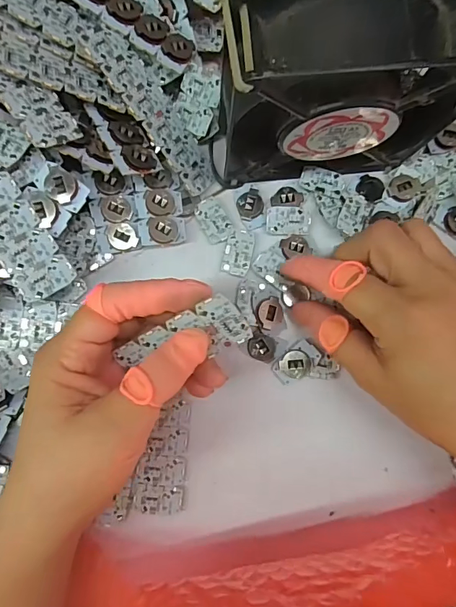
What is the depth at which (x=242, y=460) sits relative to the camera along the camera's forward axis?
0.271 m

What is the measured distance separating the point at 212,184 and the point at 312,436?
0.181m

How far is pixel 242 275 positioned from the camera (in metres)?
0.271

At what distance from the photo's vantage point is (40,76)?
0.730ft

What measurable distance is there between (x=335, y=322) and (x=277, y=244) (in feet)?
0.224

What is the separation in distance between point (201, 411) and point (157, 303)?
100 millimetres

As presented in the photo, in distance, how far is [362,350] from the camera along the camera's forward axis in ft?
0.742

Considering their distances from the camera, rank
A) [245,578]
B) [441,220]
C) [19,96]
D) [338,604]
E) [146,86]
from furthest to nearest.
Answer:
1. [441,220]
2. [146,86]
3. [19,96]
4. [245,578]
5. [338,604]

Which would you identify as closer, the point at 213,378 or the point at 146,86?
the point at 213,378

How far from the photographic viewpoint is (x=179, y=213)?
0.886ft

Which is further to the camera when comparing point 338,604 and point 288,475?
point 288,475

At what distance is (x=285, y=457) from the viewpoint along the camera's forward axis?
0.898 feet

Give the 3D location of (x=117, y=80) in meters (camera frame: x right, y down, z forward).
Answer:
(-0.063, -0.129, 0.238)

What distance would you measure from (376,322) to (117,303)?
0.418 feet

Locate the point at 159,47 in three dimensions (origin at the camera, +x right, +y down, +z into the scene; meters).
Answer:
(-0.041, -0.153, 0.246)

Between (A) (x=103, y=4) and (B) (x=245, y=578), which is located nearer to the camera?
(B) (x=245, y=578)

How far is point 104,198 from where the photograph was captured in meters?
0.263

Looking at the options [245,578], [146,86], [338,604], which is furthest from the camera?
[146,86]

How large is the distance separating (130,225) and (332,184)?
0.136 m

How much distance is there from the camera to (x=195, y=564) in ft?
0.850

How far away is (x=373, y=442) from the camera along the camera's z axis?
27.2 cm

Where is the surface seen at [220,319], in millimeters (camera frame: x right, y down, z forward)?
(-4, 8, 201)

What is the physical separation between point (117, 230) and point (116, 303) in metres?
0.088
